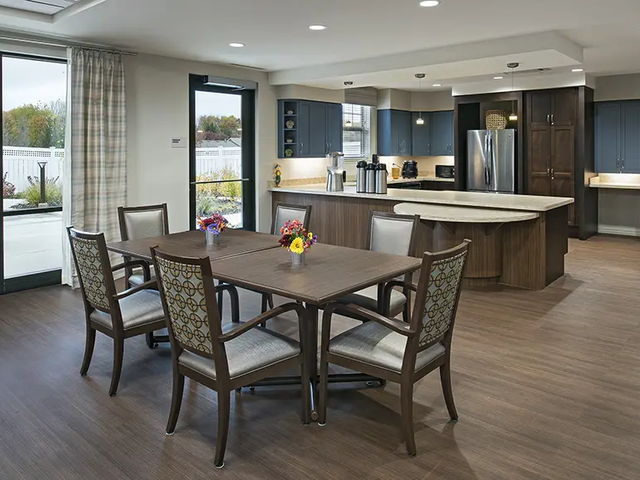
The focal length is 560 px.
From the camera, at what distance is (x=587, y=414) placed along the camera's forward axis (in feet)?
9.68

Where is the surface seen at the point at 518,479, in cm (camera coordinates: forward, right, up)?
(238, 84, -101)

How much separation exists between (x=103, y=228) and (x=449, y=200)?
371cm

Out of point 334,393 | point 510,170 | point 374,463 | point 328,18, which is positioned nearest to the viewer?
point 374,463

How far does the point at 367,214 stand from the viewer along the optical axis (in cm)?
706

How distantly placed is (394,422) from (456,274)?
2.75 feet

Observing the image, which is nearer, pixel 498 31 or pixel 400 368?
pixel 400 368

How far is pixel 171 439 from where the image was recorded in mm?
2760

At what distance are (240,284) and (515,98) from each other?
23.7 feet

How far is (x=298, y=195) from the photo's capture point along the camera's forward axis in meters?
7.89

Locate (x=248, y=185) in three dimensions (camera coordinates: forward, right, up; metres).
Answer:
(7.92, -1.00, 0.77)

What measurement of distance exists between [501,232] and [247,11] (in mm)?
3195

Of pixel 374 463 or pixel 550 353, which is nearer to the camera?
pixel 374 463

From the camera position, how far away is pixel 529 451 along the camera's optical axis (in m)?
2.60

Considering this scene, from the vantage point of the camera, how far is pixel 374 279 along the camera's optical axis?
298 centimetres

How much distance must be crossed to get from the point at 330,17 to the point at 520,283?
3141mm

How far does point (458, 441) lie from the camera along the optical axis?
107 inches

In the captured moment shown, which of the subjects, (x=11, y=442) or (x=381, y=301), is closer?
(x=11, y=442)

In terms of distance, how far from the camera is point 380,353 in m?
2.71

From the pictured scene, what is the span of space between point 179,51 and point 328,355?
465cm

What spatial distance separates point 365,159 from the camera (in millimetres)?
10297

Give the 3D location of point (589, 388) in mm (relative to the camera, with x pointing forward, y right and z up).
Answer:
(3272, 1577, -871)

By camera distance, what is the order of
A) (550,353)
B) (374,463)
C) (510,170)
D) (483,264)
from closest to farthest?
(374,463) < (550,353) < (483,264) < (510,170)
